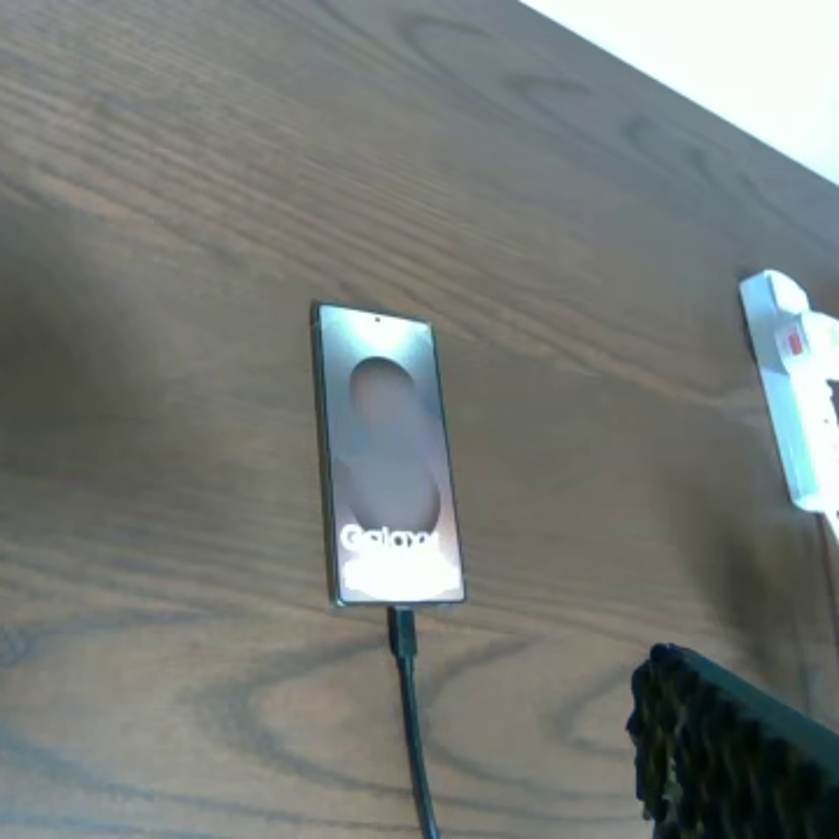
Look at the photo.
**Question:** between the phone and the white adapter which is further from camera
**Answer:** white adapter

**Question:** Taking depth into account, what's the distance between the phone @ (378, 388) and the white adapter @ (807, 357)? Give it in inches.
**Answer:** 15.5

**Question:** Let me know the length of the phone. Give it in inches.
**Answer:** 6.2

